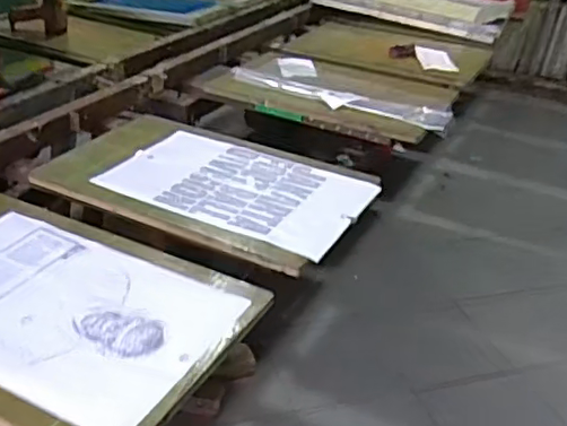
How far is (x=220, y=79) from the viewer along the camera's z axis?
1841 mm

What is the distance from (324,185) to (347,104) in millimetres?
461

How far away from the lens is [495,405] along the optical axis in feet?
7.129

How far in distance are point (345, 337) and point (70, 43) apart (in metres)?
1.380

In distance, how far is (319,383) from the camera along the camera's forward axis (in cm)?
221.9

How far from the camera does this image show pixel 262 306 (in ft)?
3.230

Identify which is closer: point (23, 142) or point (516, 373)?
point (23, 142)

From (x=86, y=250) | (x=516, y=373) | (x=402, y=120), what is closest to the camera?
(x=86, y=250)

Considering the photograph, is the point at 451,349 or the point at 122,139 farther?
the point at 451,349

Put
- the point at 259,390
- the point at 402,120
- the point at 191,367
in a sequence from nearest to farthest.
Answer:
the point at 191,367
the point at 402,120
the point at 259,390

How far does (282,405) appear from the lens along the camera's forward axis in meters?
2.075

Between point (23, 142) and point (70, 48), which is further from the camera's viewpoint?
point (70, 48)

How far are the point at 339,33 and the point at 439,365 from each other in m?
1.194

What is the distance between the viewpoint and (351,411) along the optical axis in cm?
214.3

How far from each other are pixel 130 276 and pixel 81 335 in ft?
0.477

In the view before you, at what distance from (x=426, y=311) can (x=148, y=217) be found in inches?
65.40

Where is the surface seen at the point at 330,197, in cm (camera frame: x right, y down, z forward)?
(8.9, -3.0, 129.5)

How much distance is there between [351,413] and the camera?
213.8 cm

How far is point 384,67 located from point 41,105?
1021mm

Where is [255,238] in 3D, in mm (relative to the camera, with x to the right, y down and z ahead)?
(-48, 45, 1157)

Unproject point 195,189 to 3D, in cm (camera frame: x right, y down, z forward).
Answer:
(-16.9, -4.6, 128.6)

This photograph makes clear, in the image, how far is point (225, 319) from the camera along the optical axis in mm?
934

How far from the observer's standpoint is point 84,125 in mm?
1519
